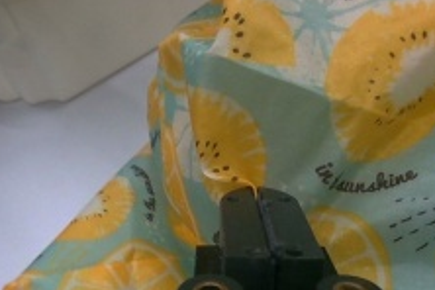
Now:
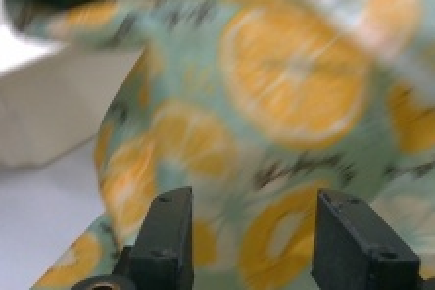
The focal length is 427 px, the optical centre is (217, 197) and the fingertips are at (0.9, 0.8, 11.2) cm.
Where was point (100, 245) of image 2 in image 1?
[132, 191]
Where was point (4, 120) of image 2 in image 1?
[18, 47]
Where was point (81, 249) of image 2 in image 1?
[109, 197]
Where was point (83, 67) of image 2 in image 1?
out of view
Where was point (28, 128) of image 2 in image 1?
[47, 57]
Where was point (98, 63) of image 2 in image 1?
out of view
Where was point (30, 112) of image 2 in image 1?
[47, 37]
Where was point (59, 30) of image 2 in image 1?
out of view
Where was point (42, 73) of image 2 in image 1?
out of view
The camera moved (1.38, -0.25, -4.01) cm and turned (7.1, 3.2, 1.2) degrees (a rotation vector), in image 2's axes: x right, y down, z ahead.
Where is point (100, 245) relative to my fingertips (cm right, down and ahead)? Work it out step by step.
Same point in image 1: (132, 191)
Lens distortion: small
Without the rotation = (132, 191) rotated by (-7.1, -3.2, -1.2) degrees = (107, 246)
Parallax in x = 107 - 100 = 7 px, too small to triangulate
Depth ≈ 22.1 cm
Right of the camera = (x - centre x) * depth / focal length = (100 - 217) * 22.1 / 427 = -6.1 cm
Down from the camera = (y - centre y) * depth / focal length = (245 - 197) * 22.1 / 427 = 2.5 cm
From the fingertips = (right, down, depth) - fingertips = (-6.1, 2.5, 22.1) - (0.9, 0.8, 11.2) = (-7.0, 1.7, 10.9) cm
Between the fingers? no
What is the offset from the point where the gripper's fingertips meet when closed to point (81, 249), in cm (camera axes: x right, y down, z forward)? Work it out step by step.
Same point in image 1: (109, 197)
Lens distortion: small
Without the rotation = (109, 197) rotated by (-7.1, -3.2, -1.2) degrees = (83, 253)
Parallax in y = 253 - 249 = 4 px, too small to triangulate
Depth ≈ 22.1 cm
Right of the camera = (x - centre x) * depth / focal length = (81 - 217) * 22.1 / 427 = -7.0 cm
Down from the camera = (y - centre y) * depth / focal length = (249 - 197) * 22.1 / 427 = 2.7 cm
From the fingertips = (right, down, depth) - fingertips = (-7.0, 2.7, 22.1) - (0.9, 0.8, 11.2) = (-7.9, 1.9, 10.9) cm
Between the fingers? no
